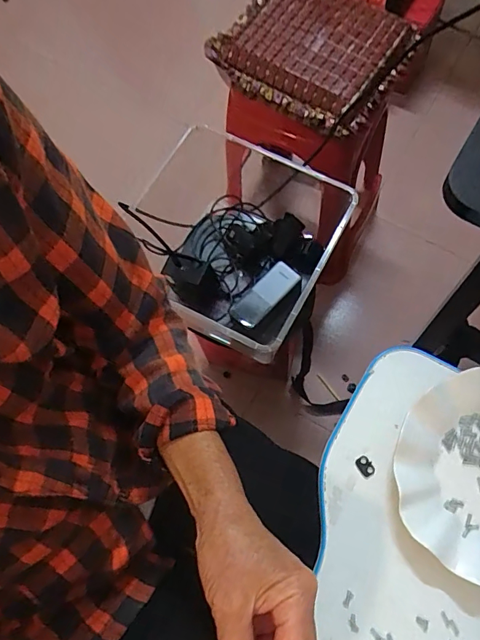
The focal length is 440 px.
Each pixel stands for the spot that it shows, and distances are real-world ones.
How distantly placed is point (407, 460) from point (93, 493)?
0.260 metres

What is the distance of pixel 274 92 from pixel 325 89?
0.088 m

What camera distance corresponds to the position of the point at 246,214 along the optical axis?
862 millimetres

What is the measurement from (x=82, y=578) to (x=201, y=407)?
202mm

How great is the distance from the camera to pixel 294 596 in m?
0.250

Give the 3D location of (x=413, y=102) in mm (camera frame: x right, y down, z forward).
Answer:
(590, -710, 1543)

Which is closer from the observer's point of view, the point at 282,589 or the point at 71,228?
the point at 282,589

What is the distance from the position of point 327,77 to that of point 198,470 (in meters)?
0.745

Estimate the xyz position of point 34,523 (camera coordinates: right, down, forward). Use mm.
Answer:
(-144, 146, 316)

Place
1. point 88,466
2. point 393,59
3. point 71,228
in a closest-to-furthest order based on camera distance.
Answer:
point 71,228
point 88,466
point 393,59

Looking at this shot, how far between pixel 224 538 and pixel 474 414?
0.253m

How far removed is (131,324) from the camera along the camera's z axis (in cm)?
38.9

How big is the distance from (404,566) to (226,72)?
838 mm

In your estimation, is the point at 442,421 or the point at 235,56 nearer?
the point at 442,421

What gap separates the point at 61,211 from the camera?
1.016ft

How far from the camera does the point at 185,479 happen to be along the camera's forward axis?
0.330 metres

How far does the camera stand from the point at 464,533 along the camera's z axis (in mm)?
331

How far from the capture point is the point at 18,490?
294 millimetres

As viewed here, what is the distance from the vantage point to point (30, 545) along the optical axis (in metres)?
0.333

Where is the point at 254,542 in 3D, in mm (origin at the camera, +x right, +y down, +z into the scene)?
(9, 146, 272)

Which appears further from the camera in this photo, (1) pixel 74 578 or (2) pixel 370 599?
(1) pixel 74 578

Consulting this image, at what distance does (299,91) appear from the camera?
0.829 m

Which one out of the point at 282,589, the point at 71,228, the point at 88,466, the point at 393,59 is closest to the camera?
the point at 282,589
